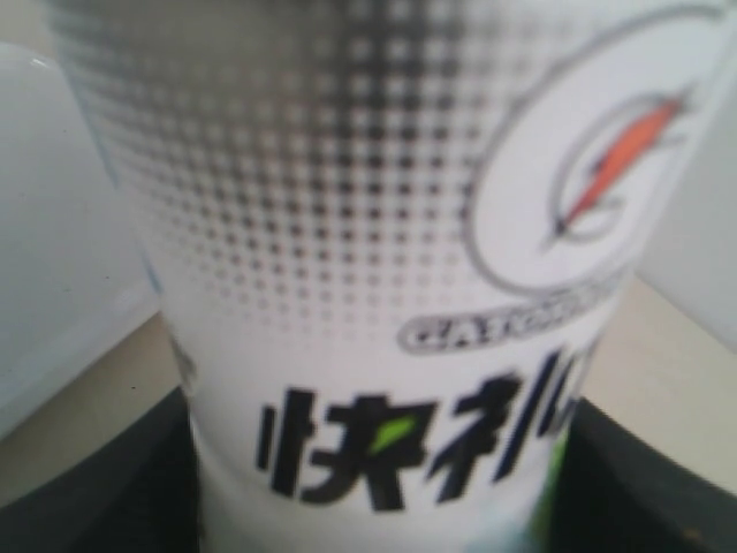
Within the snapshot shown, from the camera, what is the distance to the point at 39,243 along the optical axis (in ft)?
0.684

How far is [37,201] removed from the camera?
0.227m

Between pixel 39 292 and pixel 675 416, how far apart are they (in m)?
0.273

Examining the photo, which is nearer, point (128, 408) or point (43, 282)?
point (128, 408)

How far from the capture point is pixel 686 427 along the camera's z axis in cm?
26.4

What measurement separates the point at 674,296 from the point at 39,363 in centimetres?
37.2

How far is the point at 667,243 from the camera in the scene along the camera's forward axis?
38.6 centimetres

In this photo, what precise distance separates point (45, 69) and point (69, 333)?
0.210 metres

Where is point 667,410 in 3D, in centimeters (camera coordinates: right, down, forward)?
(14.2, 7.4, 27.0)

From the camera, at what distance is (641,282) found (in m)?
0.390

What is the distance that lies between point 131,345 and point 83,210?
76 mm

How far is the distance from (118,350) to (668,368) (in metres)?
0.270

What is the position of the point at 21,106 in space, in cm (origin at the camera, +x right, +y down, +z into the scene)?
(-17.0, -7.3, 28.2)

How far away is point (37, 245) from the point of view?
0.207m

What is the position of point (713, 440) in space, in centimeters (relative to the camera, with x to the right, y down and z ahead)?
(16.0, 8.6, 26.4)

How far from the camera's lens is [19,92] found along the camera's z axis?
29.2cm

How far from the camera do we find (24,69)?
314mm

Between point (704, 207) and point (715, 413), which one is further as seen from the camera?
point (704, 207)

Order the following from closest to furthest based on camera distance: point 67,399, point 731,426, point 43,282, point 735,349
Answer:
point 67,399 → point 43,282 → point 731,426 → point 735,349

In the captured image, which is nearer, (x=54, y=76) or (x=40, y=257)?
(x=40, y=257)

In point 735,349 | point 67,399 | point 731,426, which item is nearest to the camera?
point 67,399

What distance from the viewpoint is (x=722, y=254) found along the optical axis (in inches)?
14.17

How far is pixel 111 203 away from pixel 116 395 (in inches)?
4.05
